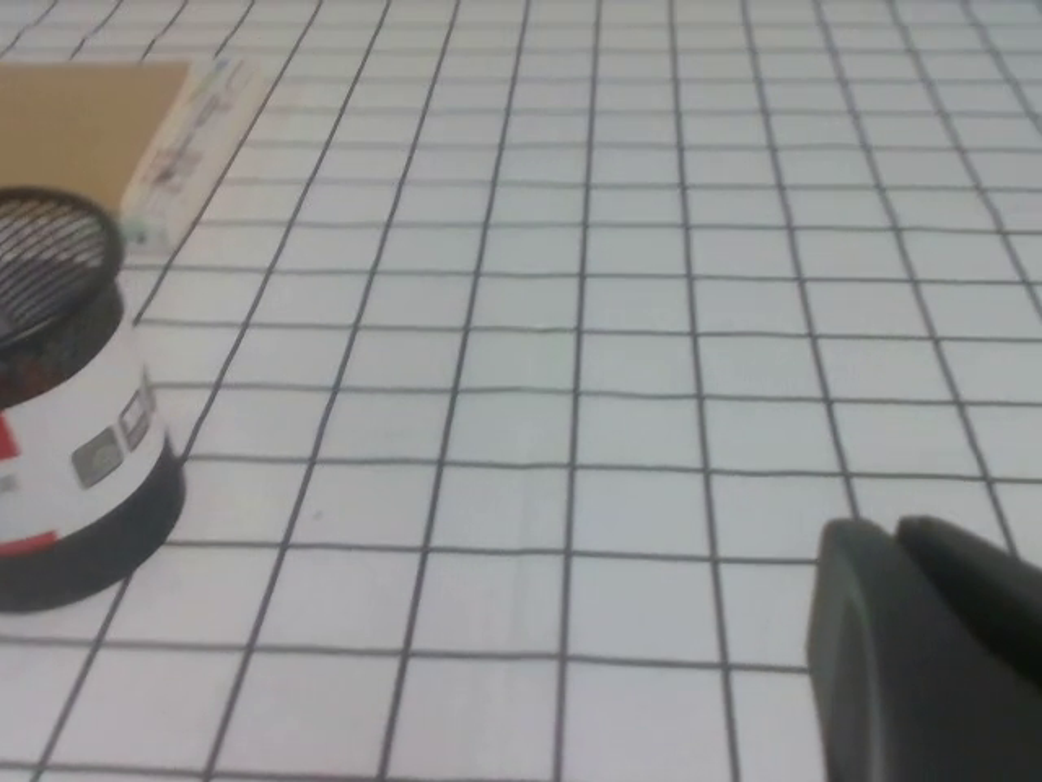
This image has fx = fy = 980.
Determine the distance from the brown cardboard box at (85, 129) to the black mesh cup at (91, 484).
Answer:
approximately 27.6 cm
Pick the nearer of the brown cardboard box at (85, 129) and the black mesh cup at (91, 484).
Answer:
the black mesh cup
